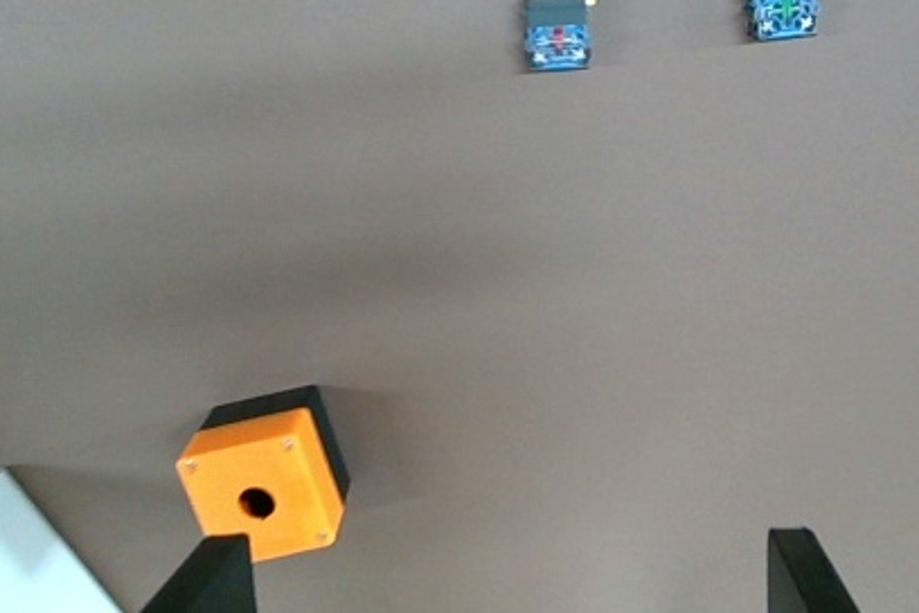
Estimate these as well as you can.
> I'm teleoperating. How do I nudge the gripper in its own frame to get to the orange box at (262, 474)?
left 16.4 cm, down 12.2 cm, forward 33.0 cm
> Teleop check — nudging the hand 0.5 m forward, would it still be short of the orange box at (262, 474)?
no
